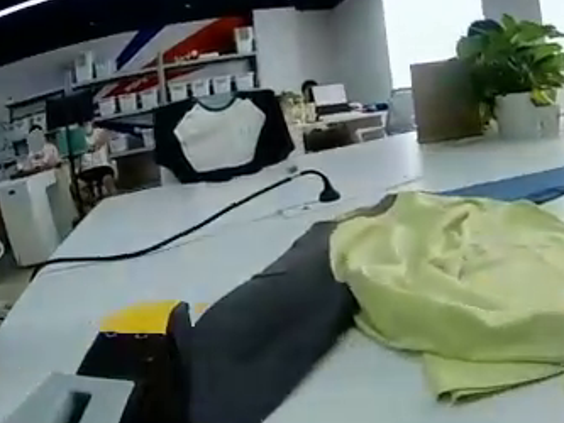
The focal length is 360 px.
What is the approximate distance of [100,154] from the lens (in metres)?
3.90

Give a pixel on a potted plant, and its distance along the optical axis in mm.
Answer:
(507, 66), 744 mm

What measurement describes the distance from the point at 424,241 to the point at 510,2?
114.94 inches

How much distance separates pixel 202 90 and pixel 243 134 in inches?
158.77

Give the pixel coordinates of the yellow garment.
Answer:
(481, 278)

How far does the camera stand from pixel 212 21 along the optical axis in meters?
4.94

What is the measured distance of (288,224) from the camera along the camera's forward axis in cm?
54.6

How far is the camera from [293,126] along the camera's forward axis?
9.985 ft

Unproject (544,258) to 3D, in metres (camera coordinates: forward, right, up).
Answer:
(0.262, 0.234, -0.054)

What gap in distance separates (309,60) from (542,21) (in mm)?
3825

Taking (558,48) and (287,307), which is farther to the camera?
(558,48)

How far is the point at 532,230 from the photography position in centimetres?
31.5

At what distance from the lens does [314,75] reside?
17.261ft

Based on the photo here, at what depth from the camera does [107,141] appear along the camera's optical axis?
180.55 inches

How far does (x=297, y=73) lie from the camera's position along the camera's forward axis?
204.06 inches

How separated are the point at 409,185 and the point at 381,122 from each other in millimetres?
2777

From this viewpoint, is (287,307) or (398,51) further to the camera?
(398,51)

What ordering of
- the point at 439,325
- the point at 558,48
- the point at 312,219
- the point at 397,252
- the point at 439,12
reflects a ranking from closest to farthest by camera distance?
the point at 439,325
the point at 397,252
the point at 312,219
the point at 558,48
the point at 439,12

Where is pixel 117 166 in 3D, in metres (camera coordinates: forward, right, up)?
(4.749, -2.415, 0.519)

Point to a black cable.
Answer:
(193, 227)
